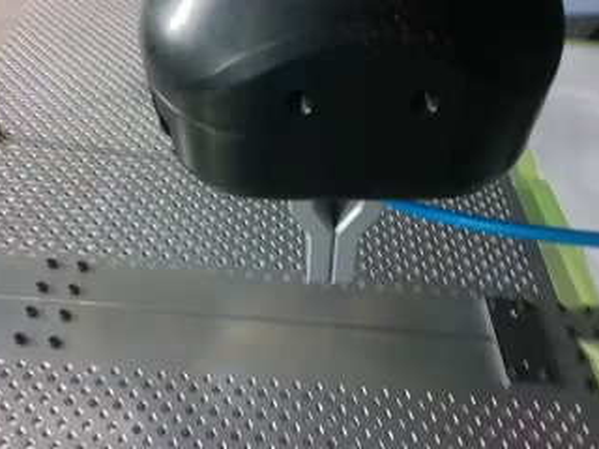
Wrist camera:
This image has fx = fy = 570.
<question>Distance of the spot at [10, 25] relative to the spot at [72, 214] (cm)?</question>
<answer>45.0 cm.</answer>
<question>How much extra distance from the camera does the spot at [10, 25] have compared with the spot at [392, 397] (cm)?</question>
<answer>38.3 cm.</answer>
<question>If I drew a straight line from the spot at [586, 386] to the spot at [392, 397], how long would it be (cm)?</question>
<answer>19.2 cm.</answer>
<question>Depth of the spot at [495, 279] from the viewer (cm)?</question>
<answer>62.8 cm.</answer>
